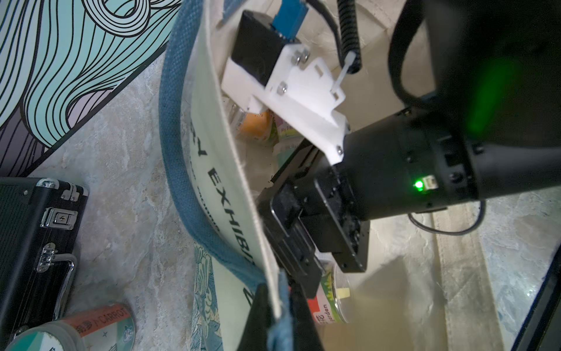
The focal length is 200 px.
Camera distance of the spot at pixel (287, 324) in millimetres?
~70 millimeters

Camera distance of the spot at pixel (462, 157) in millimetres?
~97 millimeters

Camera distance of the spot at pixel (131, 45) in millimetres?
~393 millimeters

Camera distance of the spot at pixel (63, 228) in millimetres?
~285 millimeters

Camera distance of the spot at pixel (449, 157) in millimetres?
~100 millimeters

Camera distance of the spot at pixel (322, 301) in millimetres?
~212 millimeters

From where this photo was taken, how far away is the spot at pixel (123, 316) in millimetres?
~263 millimeters

